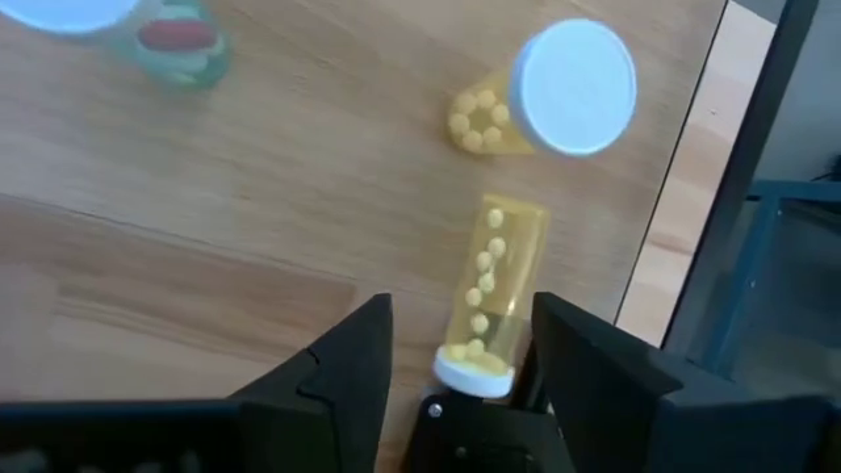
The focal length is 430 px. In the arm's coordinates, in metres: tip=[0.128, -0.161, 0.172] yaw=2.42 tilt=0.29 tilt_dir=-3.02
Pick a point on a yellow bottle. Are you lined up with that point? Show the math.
Yellow bottle: at (497, 284)
Where the gripper would land: (436, 273)
Error right in the picture: about 0.020 m
Error up in the picture: about -0.003 m
Picture right, in the arm's axes = (cos(yaw), sin(yaw)) = (cos(2.42), sin(2.42)) = (-0.751, 0.661)
Picture up, in the arm's axes = (-sin(yaw), cos(yaw)) = (-0.661, -0.751)
Move = error right * picture right + error up * picture up = 0.020 * (-0.751, 0.661) + (-0.003) * (-0.661, -0.751) = (-0.013, 0.015) m
New position = tip + move = (0.128, -0.161) + (-0.013, 0.015) = (0.115, -0.146) m
Length of the move = sqrt((-0.013)^2 + 0.015^2) = 0.01985 m
Lined up (within 0.02 m)? 0.01985 < 0.02, so yes
